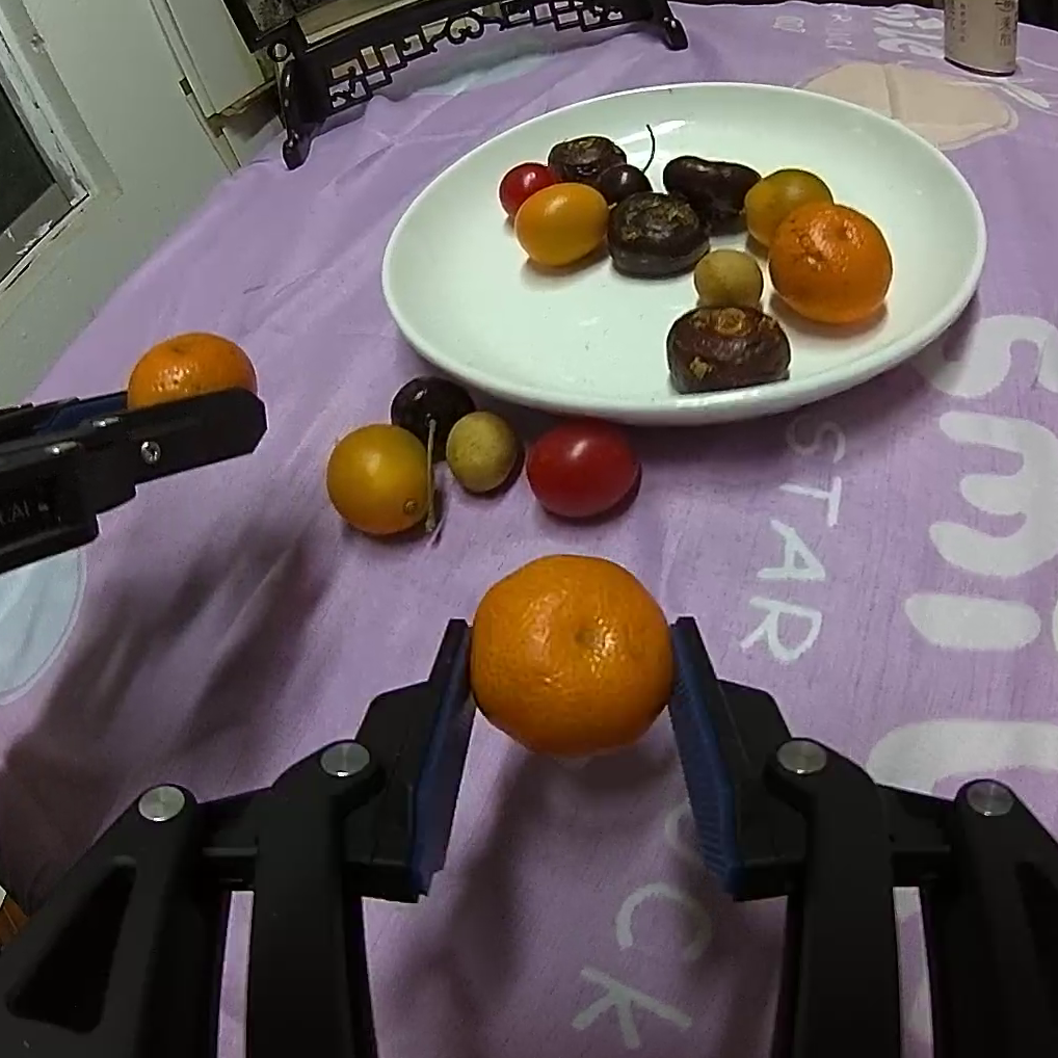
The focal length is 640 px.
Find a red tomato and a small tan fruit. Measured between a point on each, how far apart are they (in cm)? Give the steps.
Red tomato: at (582, 468), depth ≈ 18.4 cm
Small tan fruit: at (483, 448), depth ≈ 20.2 cm
Offset in the image plane ≈ 3.2 cm
Depth offset = 20.2 - 18.4 = 1.8 cm
Straight-line distance = sqrt(offset in the image plane^2 + depth offset^2) = sqrt(3.2^2 + 1.8^2) = 3.7 cm
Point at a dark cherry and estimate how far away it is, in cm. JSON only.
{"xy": [430, 406], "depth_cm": 21.3}
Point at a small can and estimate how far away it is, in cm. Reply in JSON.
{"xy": [981, 18], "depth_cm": 32.4}
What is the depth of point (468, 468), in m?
0.202
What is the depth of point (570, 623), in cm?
10.6
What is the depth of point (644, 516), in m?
0.194
